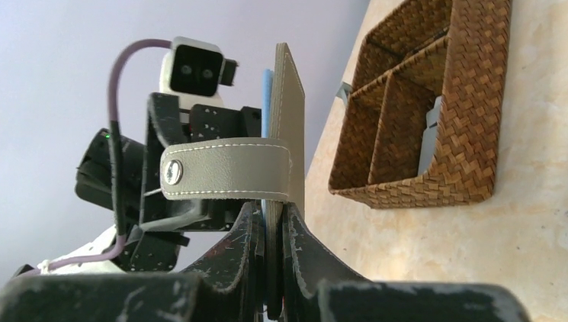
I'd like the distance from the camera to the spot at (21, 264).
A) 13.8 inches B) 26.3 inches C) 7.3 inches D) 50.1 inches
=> B)
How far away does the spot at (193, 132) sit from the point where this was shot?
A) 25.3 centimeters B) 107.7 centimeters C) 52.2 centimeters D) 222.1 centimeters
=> A)
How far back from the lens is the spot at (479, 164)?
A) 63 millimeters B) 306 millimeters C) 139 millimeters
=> B)
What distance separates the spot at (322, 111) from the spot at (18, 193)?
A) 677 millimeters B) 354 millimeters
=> A)
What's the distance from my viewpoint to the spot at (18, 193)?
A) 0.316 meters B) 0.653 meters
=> B)
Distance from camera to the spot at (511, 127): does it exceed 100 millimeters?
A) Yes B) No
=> A)
